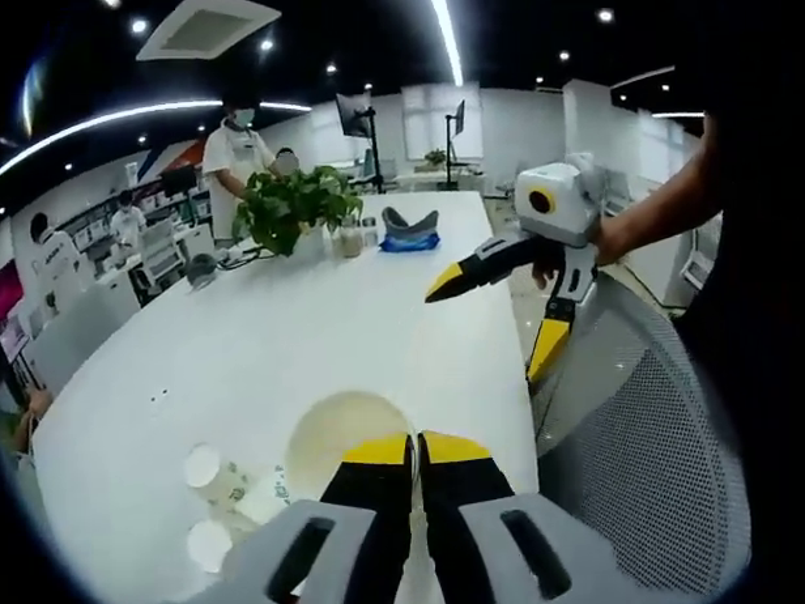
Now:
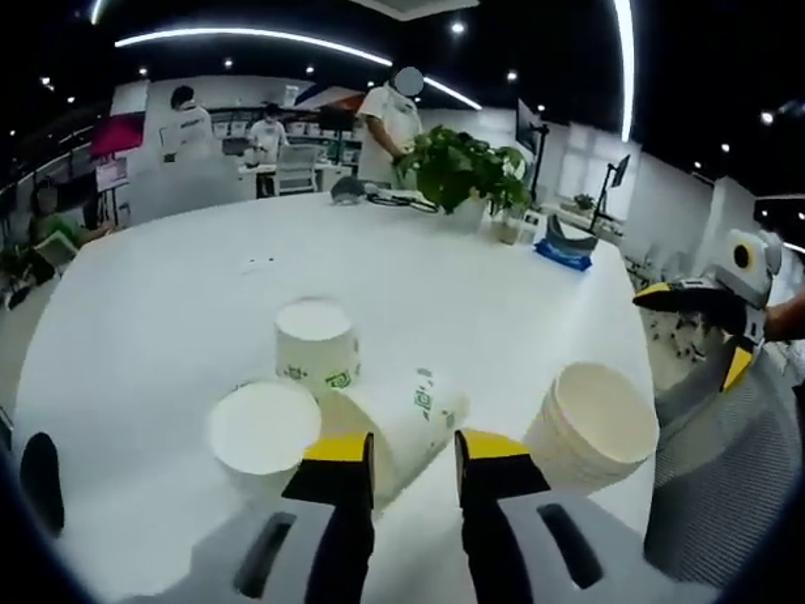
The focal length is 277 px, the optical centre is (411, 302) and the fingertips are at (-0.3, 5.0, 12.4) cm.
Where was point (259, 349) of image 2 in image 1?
[184, 494]
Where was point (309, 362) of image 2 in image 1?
[215, 492]
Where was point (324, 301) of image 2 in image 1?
[206, 444]
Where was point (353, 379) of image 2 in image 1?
[245, 487]
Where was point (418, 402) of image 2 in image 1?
[278, 493]
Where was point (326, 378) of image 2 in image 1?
[229, 496]
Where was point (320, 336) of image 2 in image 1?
[207, 480]
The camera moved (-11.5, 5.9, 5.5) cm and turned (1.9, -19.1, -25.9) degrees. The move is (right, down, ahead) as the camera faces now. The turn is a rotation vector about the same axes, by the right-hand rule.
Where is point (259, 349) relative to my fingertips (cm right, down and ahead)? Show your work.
Same point in image 1: (184, 494)
Lens distortion: too large to triangulate
Depth by eye ≈ 24.6 cm
Right of the camera ≈ -15.4 cm
Down from the camera ≈ 4.7 cm
Offset = (right, down, depth) - fingertips = (-15.4, 4.7, 24.6) - (-0.3, 5.0, 12.4) = (-15.1, -0.3, 12.2) cm
Between the fingers? no
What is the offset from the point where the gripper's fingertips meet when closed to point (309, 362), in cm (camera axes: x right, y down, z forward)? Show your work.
Same point in image 1: (215, 492)
Lens distortion: too large to triangulate
Depth by eye ≈ 15.5 cm
Right of the camera ≈ -6.1 cm
Down from the camera ≈ 3.6 cm
Offset = (right, down, depth) - fingertips = (-6.1, 3.6, 15.5) - (-0.3, 5.0, 12.4) = (-5.8, -1.4, 3.1) cm
Between the fingers? no
